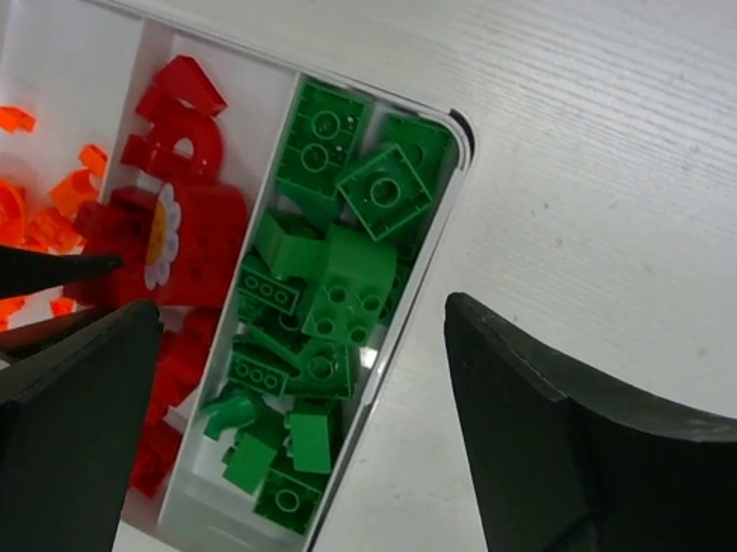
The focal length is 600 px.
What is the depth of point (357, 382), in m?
0.309
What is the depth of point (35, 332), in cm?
25.0
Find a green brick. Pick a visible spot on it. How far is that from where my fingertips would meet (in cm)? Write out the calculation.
Where the fingertips would meet: pixel (300, 309), depth ≈ 14.9 cm
Green brick: pixel (384, 190), depth ≈ 26.4 cm
Ahead = object depth - fingertip depth = 26.4 - 14.9 = 11.5 cm
Right of the fingertips ≈ 3.3 cm
Down from the fingertips ≈ -3.7 cm
Total distance = √(ahead² + right² + down²) = √(11.5² + 3.3² + (-3.7)²) = 12.5 cm
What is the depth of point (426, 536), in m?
0.332
